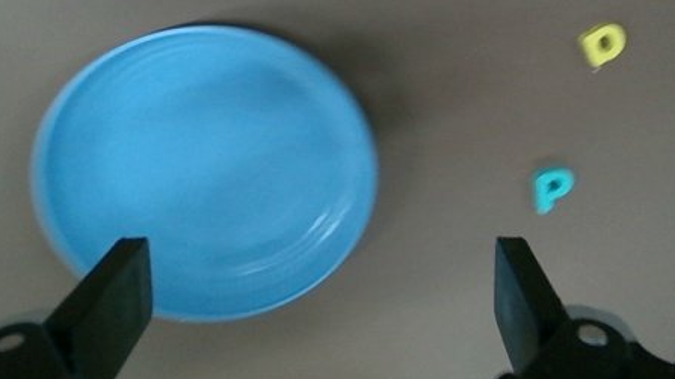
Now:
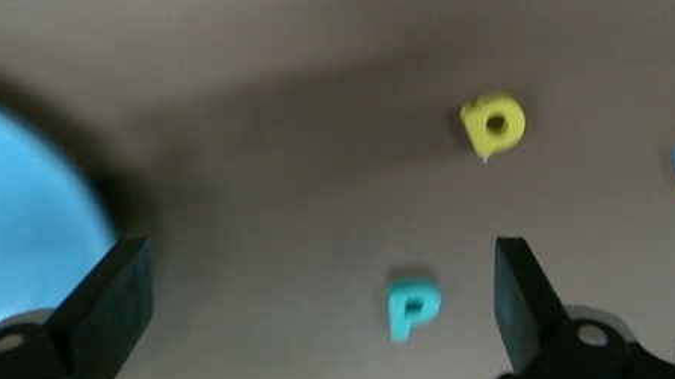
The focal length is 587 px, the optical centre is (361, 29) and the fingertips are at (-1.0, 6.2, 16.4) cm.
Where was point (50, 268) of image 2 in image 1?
[333, 167]
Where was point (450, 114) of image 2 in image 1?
[572, 39]
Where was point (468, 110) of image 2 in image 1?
[585, 36]
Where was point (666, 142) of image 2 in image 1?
out of view
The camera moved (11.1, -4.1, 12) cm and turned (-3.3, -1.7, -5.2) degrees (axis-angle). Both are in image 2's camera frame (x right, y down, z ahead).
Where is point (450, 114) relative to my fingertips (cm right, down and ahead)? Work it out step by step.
In image 1: (572, 39)
Lens distortion: small
Corrected for the turn = (572, 39) rotated by (3.3, 1.7, 5.2) degrees = (592, 25)
Parallax in x = 592 − 450 = 142 px
Pixels from centre = 592 − 361 = 231 px
Depth = (focal length × move right − pixels from centre × move ahead) ÷ parallax = (587 × 11.1 − 231 × 12) ÷ 142 = (6515.7 − 2772) ÷ 142 = 3743.7 ÷ 142 = 26.4 cm
Right of the camera = (x − centre x) × depth ÷ focal length = (450 − 361) × 26.4 ÷ 587 = 4.0 cm
Down from the camera = (y − centre y) × depth ÷ focal length = (114 − 29) × 26.4 ÷ 587 = 3.8 cm
Offset = (right, down, depth) − fingertips = (4.0, 3.8, 26.4) − (-1.0, 6.2, 16.4) = (5.0, -2.4, 10.0) cm
Would closing now pinch that exact spot? no
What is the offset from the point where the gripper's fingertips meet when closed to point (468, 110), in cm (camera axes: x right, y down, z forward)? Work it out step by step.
In image 1: (585, 36)
Lens distortion: small
Corrected for the turn = (585, 36) rotated by (3.3, 1.7, 5.2) degrees = (605, 23)
Parallax in x = 605 − 468 = 137 px
Pixels from centre = 605 − 361 = 244 px
Depth = (focal length × move right − pixels from centre × move ahead) ÷ parallax = (587 × 11.1 − 244 × 12) ÷ 137 = (6515.7 − 2928) ÷ 137 = 3587.7 ÷ 137 = 26.2 cm
Right of the camera = (x − centre x) × depth ÷ focal length = (468 − 361) × 26.2 ÷ 587 = 4.8 cm
Down from the camera = (y − centre y) × depth ÷ focal length = (110 − 29) × 26.2 ÷ 587 = 3.6 cm
Offset = (right, down, depth) − fingertips = (4.8, 3.6, 26.2) − (-1.0, 6.2, 16.4) = (5.8, -2.6, 9.8) cm
Would closing now pinch that exact spot? no
